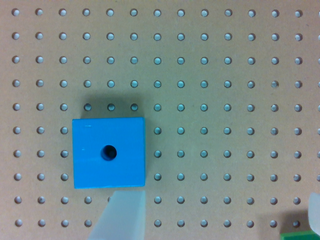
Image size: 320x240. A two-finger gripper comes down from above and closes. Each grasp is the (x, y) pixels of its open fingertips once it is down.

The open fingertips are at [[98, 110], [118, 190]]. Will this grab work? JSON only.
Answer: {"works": true}

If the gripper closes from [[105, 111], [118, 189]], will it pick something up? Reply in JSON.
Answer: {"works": true}

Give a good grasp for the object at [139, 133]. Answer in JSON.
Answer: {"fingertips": [[68, 152], [154, 148]]}

